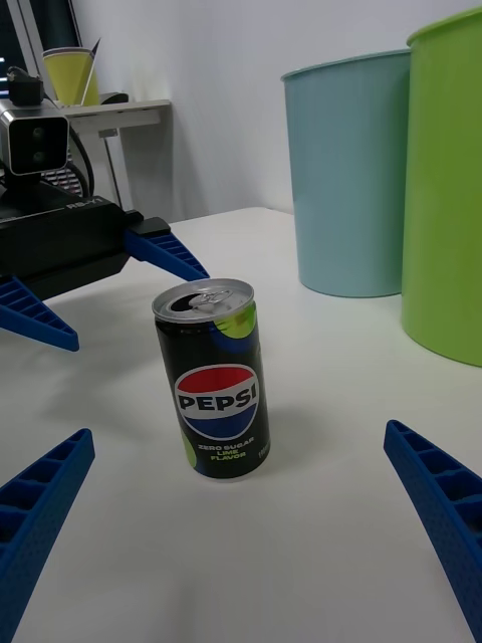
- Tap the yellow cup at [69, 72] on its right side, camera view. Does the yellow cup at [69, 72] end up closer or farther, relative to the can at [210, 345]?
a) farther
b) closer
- a
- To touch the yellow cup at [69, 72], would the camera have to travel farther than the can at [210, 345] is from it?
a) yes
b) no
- a
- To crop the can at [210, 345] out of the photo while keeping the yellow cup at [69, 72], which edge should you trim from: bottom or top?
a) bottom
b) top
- a
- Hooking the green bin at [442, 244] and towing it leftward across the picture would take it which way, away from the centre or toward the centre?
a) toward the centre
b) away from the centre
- a
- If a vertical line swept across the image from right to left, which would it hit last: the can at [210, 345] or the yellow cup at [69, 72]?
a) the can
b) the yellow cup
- b
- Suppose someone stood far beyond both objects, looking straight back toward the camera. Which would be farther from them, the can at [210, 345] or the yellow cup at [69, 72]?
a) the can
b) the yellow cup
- a
